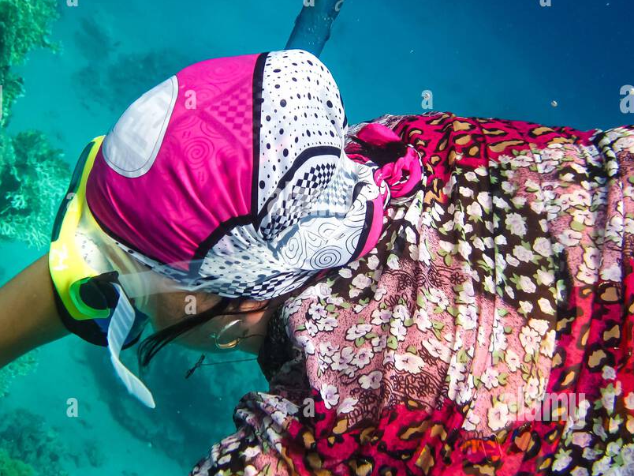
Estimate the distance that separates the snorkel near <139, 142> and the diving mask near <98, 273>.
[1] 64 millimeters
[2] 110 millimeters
[2]
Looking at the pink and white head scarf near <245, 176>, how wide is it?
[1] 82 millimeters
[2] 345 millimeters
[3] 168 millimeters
[3]
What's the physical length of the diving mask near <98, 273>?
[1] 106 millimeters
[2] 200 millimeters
[2]
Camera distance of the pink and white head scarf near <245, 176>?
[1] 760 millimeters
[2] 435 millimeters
[2]
